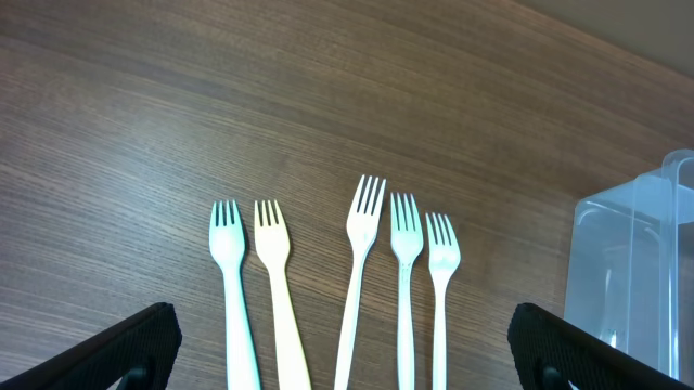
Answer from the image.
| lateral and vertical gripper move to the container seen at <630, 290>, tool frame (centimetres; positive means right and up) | [+21.2, -10.6] |
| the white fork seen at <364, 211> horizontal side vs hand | right |
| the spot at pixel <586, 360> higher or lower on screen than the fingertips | lower |
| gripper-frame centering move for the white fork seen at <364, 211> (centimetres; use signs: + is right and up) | [+1.5, -7.3] |
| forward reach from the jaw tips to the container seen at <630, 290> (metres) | 0.132 |
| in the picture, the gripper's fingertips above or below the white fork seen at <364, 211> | below |
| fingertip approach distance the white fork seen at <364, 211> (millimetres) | 194 |
